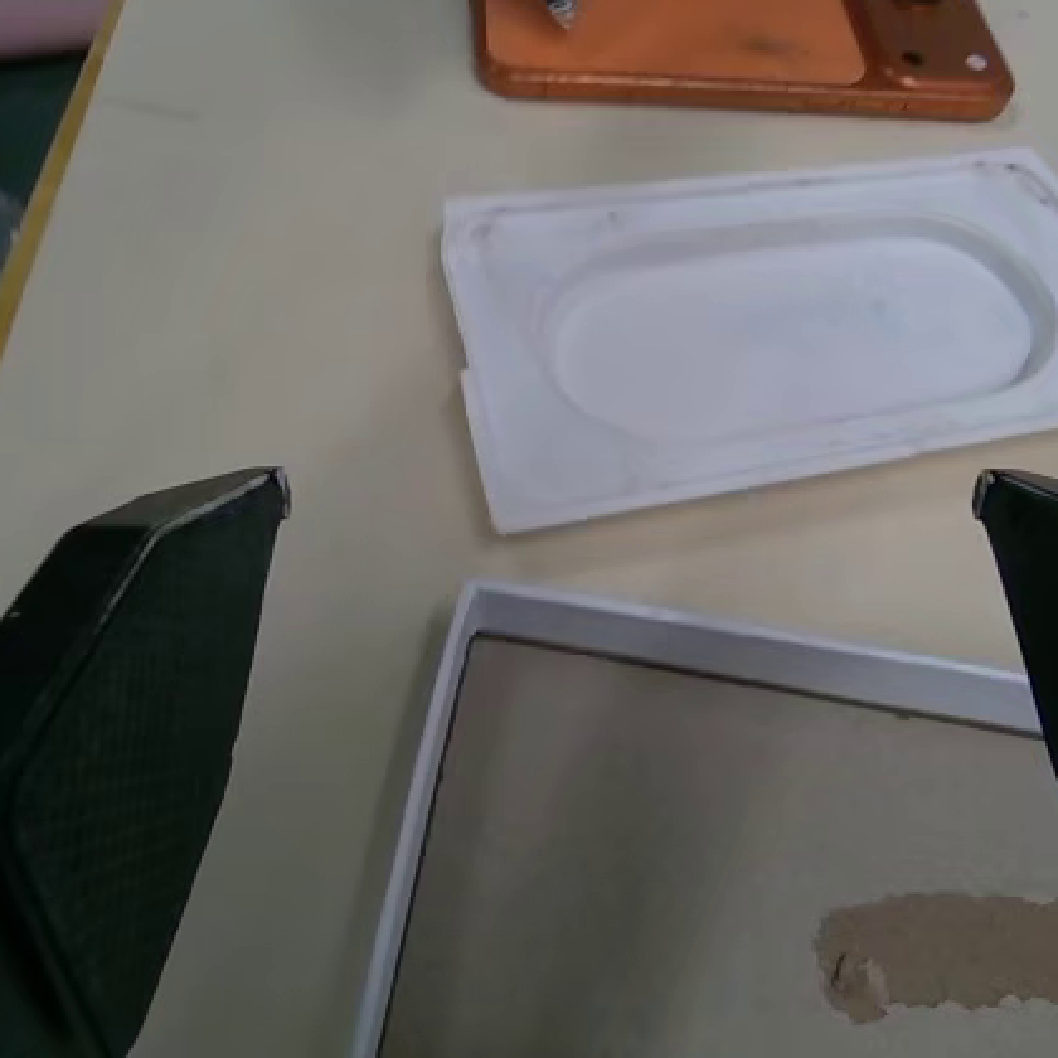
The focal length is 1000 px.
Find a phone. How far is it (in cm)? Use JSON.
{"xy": [696, 44], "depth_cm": 27.4}
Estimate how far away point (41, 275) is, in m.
0.219
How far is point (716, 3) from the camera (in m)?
0.286
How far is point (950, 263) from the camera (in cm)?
26.0
